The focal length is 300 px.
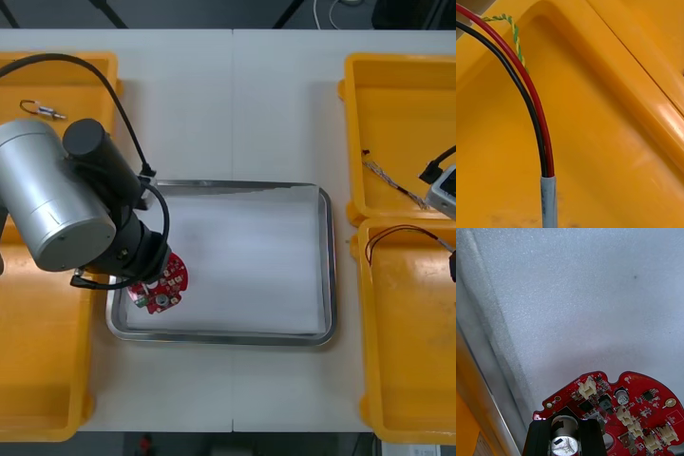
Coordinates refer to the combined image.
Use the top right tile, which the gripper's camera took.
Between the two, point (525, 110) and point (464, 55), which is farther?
point (525, 110)

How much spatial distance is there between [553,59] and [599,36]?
72 millimetres

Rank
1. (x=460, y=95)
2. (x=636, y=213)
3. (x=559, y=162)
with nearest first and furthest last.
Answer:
(x=460, y=95) < (x=559, y=162) < (x=636, y=213)

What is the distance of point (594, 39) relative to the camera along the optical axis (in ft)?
0.585

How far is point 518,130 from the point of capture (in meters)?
0.255

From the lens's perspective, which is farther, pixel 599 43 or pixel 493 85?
pixel 493 85

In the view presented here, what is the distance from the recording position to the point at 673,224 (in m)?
0.298

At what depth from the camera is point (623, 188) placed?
28.1 cm

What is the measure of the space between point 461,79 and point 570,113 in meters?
0.105

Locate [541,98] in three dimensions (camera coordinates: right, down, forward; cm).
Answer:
(-2.4, -1.4, 25.1)

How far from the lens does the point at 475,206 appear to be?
0.884 feet

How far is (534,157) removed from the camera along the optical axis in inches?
10.37

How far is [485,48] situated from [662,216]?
0.750ft

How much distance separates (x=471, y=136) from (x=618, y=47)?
5.72 inches

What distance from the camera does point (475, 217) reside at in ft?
0.893

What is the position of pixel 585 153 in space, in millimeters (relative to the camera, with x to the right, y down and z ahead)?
(14, 35, 268)

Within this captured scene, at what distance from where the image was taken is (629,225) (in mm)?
293
